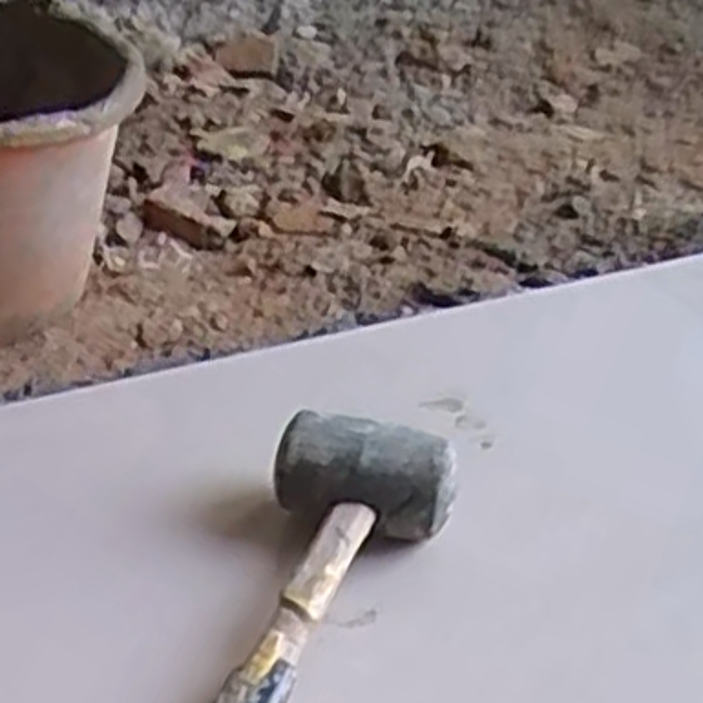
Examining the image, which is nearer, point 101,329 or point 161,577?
point 161,577

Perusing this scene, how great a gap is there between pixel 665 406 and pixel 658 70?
0.744 meters

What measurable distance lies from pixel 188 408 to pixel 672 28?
1.011 metres

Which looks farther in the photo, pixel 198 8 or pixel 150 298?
pixel 198 8

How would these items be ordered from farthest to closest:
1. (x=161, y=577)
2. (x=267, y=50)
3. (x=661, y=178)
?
(x=267, y=50), (x=661, y=178), (x=161, y=577)

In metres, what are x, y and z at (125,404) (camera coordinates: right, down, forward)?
(-0.151, 0.035, 0.731)

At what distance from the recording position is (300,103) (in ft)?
4.179

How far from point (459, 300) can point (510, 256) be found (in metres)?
0.090

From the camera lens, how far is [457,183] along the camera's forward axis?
1.055 metres

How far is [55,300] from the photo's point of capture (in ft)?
2.692

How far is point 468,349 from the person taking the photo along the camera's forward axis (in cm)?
76.9

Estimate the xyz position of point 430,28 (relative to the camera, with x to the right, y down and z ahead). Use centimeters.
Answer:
(9.6, -40.2, 141.9)

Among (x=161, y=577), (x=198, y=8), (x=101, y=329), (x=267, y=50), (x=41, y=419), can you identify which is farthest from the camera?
(x=198, y=8)

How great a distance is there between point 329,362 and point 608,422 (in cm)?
18.9

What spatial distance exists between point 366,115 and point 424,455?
2.313ft

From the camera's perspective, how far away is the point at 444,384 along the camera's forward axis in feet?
2.397

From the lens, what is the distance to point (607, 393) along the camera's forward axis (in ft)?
2.355

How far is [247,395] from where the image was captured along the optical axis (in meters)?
0.739

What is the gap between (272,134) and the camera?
1131mm

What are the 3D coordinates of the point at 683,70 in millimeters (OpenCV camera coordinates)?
(377, -320, 1321)

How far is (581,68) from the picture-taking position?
4.532ft

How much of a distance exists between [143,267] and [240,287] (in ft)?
0.293

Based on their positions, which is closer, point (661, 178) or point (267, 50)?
point (661, 178)
